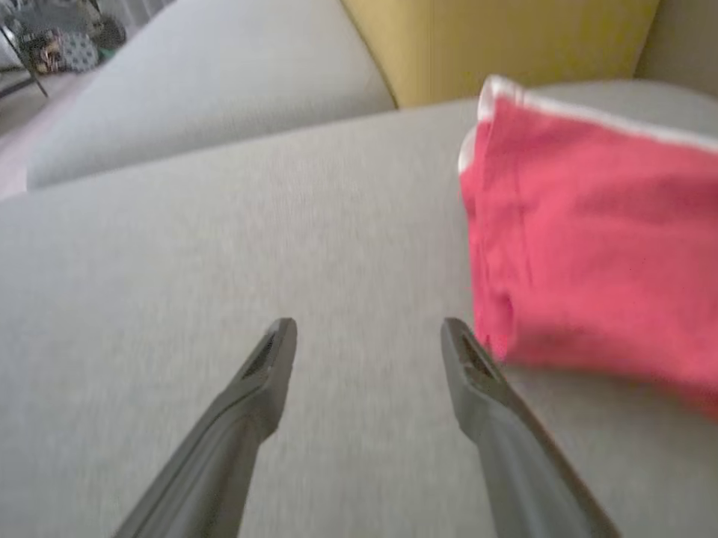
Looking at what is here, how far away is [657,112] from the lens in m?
0.310

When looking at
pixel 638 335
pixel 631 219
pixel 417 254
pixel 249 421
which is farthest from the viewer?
pixel 417 254

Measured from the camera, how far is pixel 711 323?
0.408 ft

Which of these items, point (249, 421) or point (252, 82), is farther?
point (252, 82)

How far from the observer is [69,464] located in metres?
0.152

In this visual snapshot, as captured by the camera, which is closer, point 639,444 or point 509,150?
point 639,444

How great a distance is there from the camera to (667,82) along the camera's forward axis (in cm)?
45.5

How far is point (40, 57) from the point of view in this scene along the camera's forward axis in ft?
7.462

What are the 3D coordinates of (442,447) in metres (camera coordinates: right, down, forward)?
(0.033, 0.070, 0.138)

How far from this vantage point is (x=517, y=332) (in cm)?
12.8

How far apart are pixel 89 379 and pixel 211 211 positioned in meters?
0.133

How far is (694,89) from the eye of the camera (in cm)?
42.3

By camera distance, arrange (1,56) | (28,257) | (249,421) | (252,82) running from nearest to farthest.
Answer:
(249,421) < (28,257) < (252,82) < (1,56)

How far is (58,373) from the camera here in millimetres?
185

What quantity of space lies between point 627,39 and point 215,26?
70.5cm

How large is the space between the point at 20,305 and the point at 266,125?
14.53 inches

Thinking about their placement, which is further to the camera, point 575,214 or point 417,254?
point 417,254

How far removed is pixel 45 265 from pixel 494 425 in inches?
12.09

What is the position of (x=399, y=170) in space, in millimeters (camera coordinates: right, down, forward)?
(29, -71, 273)

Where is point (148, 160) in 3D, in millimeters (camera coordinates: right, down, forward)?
(-286, -147, 515)

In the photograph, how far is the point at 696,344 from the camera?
0.394 ft

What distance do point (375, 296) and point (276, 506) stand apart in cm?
10.4

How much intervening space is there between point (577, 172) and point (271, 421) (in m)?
0.162
